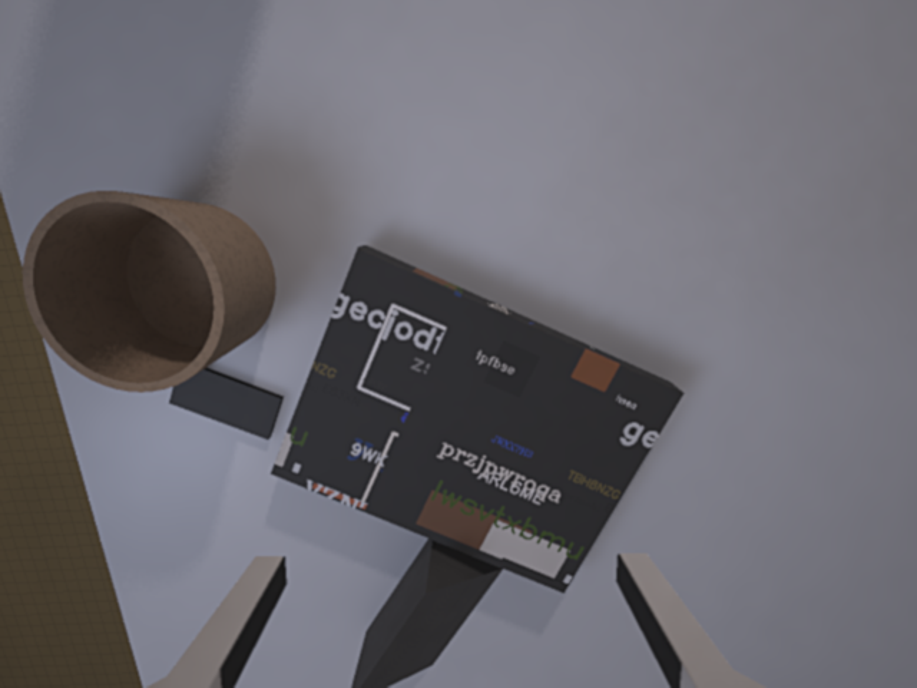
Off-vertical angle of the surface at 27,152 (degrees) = 90
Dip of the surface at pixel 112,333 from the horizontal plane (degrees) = 88
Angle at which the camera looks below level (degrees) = 76
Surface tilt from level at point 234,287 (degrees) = 88
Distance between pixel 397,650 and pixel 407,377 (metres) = 0.153
